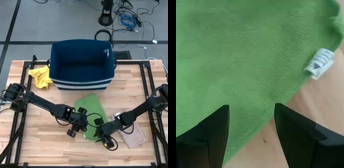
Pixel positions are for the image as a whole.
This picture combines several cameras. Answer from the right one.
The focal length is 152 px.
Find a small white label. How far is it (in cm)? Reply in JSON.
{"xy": [319, 62], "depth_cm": 12.4}
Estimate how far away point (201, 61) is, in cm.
15.0
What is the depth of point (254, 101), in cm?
13.5
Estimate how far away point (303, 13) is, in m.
0.133
